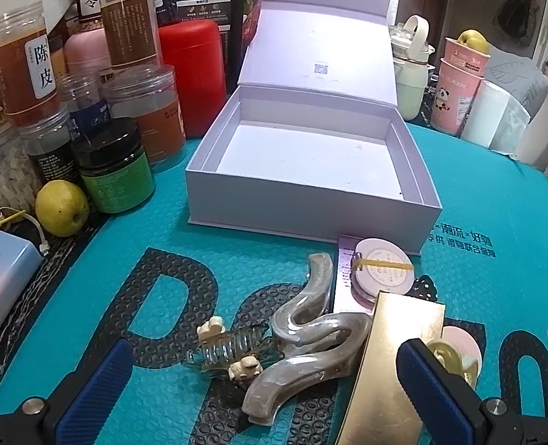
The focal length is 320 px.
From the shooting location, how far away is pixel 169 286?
0.24 m

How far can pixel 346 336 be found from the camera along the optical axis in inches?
7.03

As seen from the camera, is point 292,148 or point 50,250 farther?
point 292,148

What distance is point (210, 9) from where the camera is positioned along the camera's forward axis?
397 millimetres

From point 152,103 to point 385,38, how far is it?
38.5cm

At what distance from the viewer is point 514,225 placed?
332 millimetres

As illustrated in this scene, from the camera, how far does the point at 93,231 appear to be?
27.6 centimetres

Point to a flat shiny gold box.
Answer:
(391,380)

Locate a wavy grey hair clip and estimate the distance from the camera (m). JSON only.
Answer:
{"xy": [308, 336], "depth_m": 0.180}

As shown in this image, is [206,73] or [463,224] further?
[206,73]

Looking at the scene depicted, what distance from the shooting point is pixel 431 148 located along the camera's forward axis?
436 mm

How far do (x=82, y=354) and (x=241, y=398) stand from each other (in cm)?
11.9

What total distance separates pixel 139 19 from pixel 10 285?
281mm

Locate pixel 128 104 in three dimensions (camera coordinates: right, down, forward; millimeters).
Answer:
(-148, -124, 289)

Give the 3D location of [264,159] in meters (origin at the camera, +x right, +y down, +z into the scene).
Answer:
(-0.011, -0.074, 0.371)

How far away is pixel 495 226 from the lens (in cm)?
32.6

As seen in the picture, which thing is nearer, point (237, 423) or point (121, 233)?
point (237, 423)

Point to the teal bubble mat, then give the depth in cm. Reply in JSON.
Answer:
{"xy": [495, 227], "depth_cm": 32.3}

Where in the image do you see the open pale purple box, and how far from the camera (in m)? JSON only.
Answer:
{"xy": [308, 165], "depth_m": 0.369}

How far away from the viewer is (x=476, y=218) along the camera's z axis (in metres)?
0.33

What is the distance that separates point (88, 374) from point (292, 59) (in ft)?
1.49
